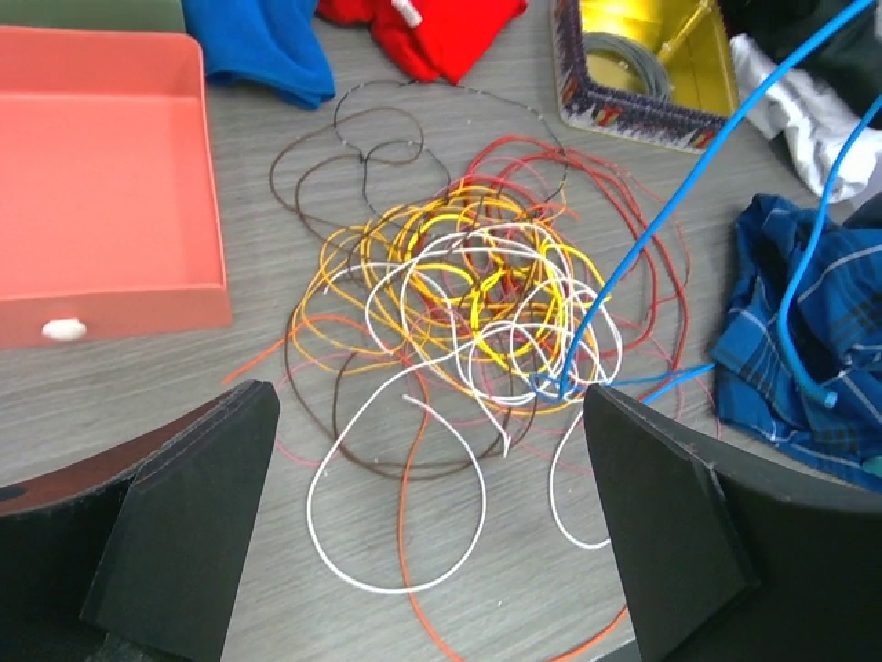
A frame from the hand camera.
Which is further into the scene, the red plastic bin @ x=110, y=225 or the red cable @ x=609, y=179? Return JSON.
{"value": "red cable"}
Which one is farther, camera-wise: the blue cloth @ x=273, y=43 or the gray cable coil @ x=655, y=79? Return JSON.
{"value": "gray cable coil"}
